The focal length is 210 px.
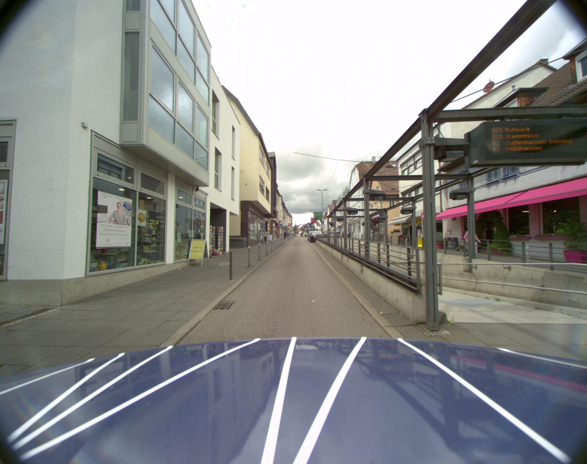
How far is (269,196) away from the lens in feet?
89.6

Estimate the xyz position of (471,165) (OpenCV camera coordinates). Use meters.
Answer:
(2.57, -0.99, 2.99)

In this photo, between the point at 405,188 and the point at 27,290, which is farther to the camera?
the point at 405,188

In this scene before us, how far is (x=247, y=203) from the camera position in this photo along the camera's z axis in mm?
19437

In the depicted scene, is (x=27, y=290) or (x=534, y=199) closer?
(x=27, y=290)

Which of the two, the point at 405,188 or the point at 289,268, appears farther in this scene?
the point at 405,188

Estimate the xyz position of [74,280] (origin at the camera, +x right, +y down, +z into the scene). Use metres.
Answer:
(-4.74, 0.99, 4.44)

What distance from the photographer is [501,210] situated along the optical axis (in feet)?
40.3

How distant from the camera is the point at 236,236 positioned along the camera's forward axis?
1940 centimetres

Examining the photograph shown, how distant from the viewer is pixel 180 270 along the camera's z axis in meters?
8.43

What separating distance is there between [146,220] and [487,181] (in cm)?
1852

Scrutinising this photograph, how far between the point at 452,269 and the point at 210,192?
1121cm

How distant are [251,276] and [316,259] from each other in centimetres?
442

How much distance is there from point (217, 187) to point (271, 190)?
16.2 meters

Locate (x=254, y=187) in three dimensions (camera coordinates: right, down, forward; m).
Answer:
(-3.77, -4.45, 19.54)

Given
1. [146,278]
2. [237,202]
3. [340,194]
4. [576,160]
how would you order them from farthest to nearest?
[340,194] → [237,202] → [146,278] → [576,160]

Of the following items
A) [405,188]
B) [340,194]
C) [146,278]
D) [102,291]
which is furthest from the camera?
[340,194]

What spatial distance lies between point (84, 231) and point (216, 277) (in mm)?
3758

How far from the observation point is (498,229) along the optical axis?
12.1m

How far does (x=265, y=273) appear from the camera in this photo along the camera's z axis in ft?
27.7

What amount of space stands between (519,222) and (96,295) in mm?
24578

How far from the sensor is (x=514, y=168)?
9.68 ft

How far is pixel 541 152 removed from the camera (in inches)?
108
